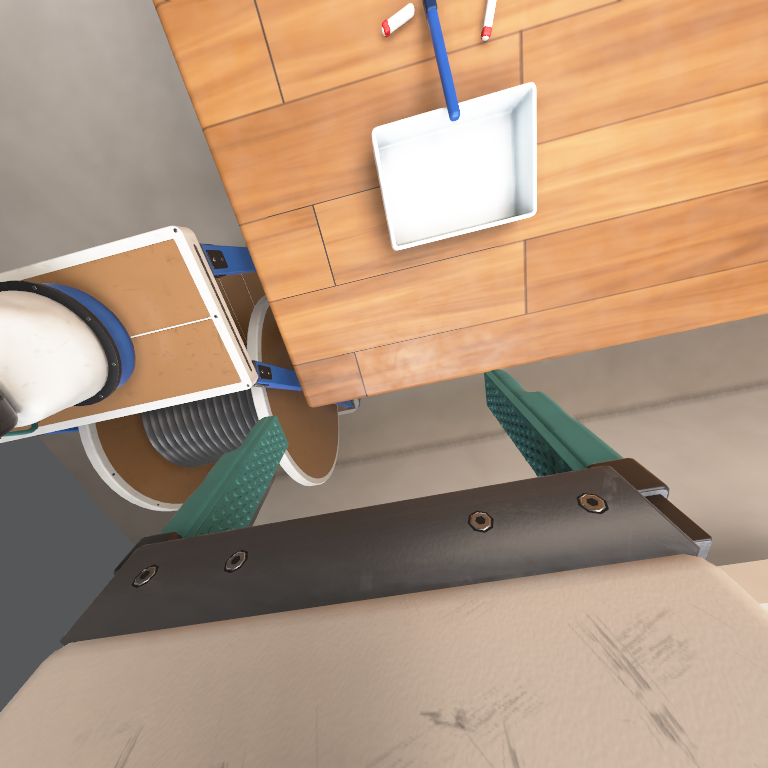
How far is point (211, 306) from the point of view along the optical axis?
1.357 feet

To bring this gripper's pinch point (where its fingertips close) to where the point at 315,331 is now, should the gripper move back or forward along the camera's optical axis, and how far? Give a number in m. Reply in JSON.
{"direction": "forward", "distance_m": 0.358}

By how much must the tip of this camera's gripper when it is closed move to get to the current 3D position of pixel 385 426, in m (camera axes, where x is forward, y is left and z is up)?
(1.326, -0.009, -0.208)

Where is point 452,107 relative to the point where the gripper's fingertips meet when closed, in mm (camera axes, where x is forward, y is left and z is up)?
(175, -81, 334)

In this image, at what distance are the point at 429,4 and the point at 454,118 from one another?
0.137 m

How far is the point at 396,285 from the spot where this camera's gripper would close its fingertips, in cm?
37.4

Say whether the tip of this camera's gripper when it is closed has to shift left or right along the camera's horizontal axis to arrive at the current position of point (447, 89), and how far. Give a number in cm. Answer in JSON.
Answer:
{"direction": "right", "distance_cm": 7.5}

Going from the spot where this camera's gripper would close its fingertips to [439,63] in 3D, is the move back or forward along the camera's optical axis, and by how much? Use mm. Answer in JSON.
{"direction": "forward", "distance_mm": 179}

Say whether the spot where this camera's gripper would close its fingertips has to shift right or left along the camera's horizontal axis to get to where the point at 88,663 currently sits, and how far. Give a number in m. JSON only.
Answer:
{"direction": "left", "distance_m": 0.047}

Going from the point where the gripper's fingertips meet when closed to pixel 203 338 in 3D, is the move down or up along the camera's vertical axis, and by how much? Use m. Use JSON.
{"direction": "up", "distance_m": 0.083}

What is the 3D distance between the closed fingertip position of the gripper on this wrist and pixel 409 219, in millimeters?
391

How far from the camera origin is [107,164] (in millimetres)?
1014

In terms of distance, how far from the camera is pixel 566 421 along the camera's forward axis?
0.309 feet

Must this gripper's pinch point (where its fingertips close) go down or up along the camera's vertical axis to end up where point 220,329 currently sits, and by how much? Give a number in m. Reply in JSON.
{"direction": "up", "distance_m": 0.096}

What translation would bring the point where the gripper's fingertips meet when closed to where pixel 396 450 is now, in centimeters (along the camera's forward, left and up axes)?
(139.0, -7.0, -34.9)

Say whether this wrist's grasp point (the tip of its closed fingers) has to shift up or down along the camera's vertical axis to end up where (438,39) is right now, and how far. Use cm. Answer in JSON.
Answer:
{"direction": "up", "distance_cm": 41.6}

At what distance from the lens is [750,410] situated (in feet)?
4.142

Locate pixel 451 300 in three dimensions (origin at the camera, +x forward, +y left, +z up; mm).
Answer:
(490, -117, 145)
